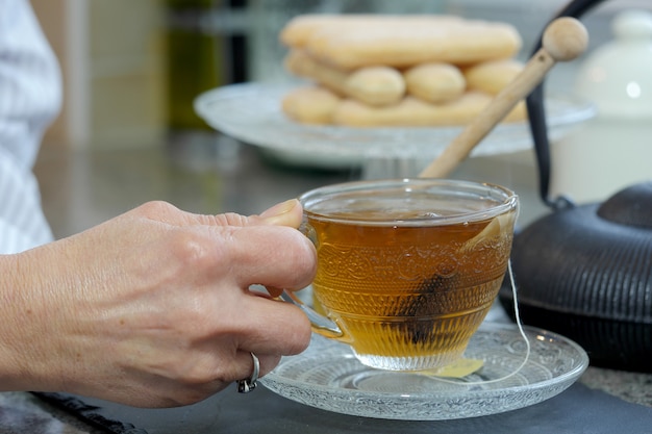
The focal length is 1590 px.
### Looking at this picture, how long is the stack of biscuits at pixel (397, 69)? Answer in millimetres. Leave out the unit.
137

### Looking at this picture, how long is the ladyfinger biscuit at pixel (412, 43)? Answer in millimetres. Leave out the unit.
127

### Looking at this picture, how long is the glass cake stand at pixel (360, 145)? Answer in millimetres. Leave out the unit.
213

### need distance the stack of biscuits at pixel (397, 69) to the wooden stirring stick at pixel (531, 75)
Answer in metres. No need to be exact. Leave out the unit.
0.31

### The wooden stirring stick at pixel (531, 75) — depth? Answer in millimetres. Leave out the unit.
646

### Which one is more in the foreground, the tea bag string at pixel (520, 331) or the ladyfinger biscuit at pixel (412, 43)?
tea bag string

